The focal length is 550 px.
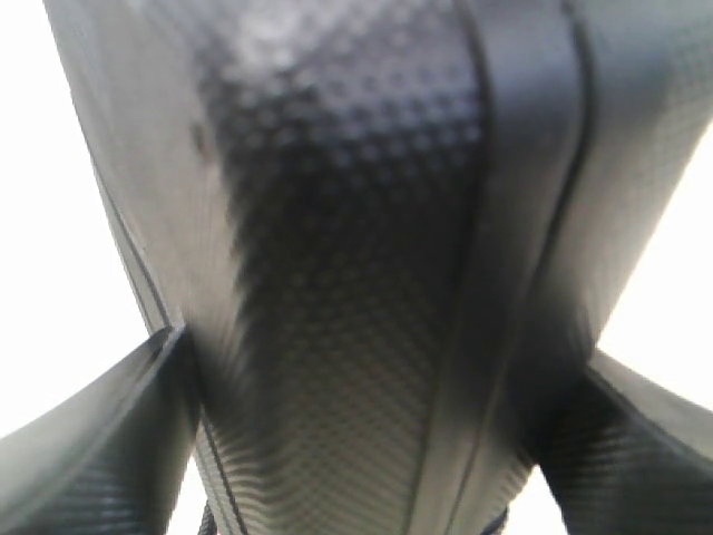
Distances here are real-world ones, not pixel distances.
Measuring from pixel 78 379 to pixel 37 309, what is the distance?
0.078 meters

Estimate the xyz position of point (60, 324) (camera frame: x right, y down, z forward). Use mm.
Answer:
(-181, 51, 341)

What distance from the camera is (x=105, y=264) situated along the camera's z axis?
36.3cm

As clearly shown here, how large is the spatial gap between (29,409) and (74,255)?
0.368 feet

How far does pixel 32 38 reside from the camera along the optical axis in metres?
0.453

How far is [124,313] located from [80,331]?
0.095 ft

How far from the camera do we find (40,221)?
1.375 feet

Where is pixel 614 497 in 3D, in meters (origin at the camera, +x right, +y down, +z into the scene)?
(0.037, 0.037, 0.080)

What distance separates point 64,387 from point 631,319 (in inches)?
11.50

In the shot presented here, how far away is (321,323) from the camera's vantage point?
0.067 metres

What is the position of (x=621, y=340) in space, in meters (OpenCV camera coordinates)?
(0.112, 0.041, 0.233)

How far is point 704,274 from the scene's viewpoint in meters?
0.238

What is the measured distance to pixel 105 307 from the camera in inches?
13.32

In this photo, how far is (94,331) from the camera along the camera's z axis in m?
0.328

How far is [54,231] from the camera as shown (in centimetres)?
40.5

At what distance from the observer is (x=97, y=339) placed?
32.3 centimetres
